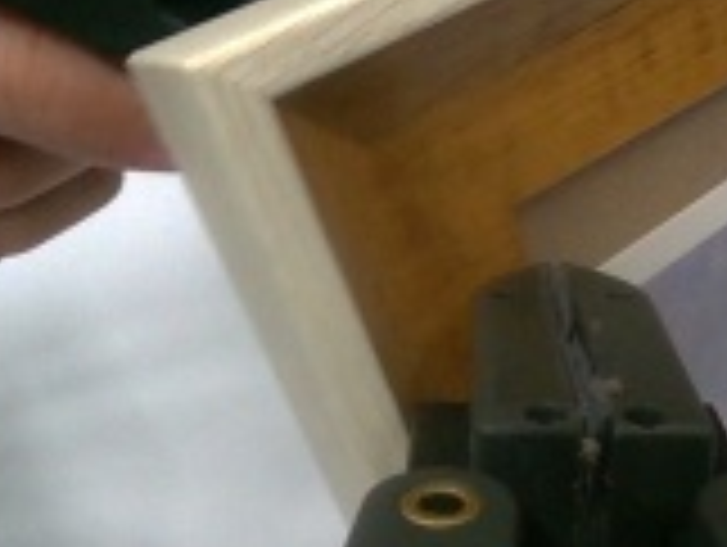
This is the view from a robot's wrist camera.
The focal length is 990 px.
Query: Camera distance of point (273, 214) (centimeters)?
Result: about 8.8 centimeters
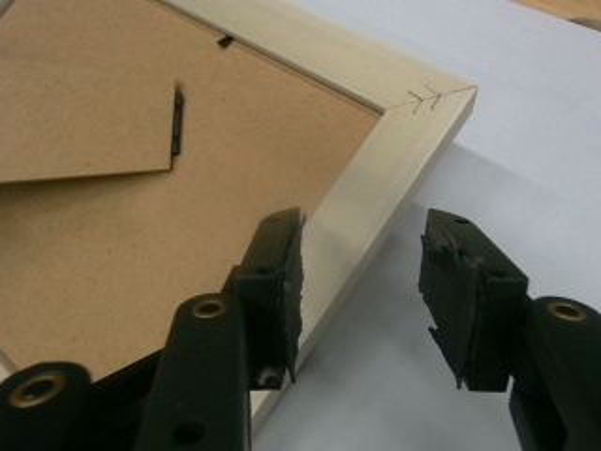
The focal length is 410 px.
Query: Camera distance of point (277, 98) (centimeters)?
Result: about 15.3 centimeters
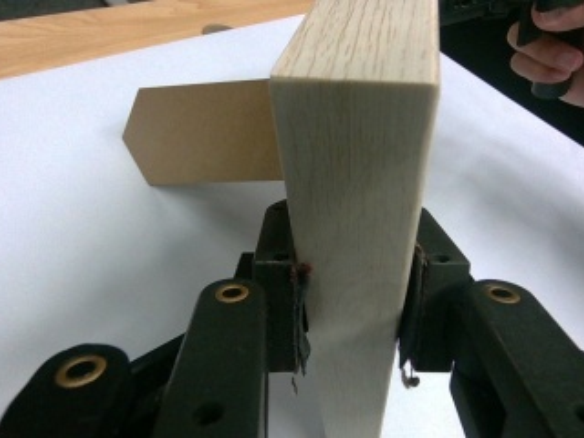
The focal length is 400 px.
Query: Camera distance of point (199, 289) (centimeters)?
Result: about 22.7 centimeters
